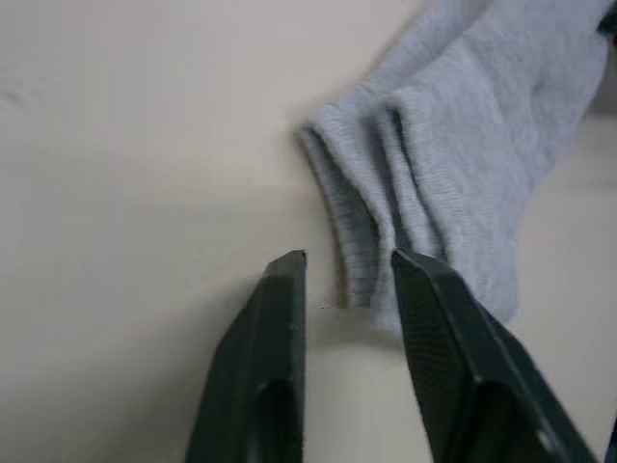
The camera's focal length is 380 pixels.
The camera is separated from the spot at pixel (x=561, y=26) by 6.6 in.
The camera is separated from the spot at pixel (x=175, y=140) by 3.8 in.
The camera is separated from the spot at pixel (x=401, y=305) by 3.5 in.
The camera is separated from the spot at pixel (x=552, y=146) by 6.5 in.
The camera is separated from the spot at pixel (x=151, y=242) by 3.6 in.
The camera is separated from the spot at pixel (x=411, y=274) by 3.3 in.
